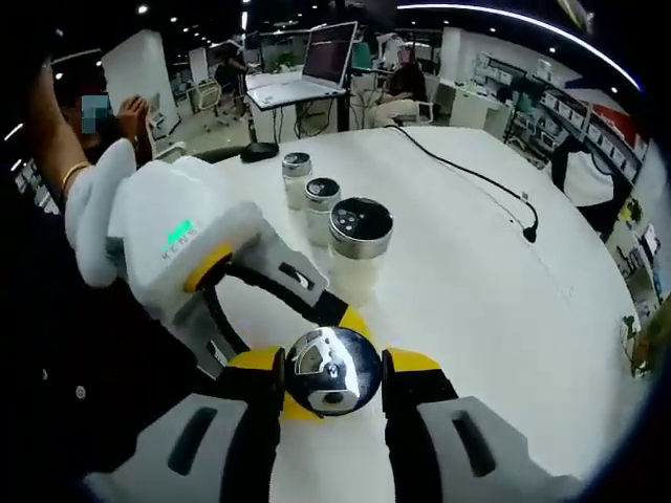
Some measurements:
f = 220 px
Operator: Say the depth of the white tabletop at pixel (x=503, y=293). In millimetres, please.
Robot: 261 mm.
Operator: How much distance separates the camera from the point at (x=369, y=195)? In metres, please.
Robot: 0.397 m.
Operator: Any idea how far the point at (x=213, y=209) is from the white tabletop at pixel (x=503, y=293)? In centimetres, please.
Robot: 37.1 cm.
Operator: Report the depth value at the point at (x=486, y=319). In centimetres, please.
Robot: 24.0 cm.
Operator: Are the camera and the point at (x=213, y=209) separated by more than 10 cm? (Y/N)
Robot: N.
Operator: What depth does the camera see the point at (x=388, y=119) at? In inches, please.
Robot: 69.2 in.
